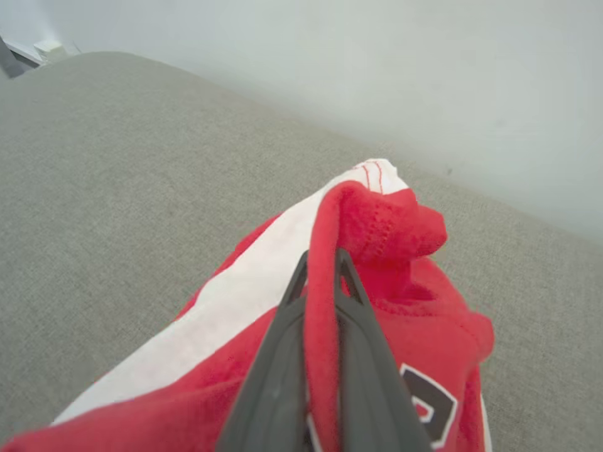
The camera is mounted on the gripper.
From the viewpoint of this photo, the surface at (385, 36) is 34.6 centimetres away.
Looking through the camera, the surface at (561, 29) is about 24.7 centimetres away.
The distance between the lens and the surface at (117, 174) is 26.6 centimetres.
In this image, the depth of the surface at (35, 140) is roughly 30.6 centimetres.
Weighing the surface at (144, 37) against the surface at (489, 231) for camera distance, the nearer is the surface at (489, 231).
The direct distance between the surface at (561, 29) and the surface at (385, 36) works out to 17.3 centimetres.
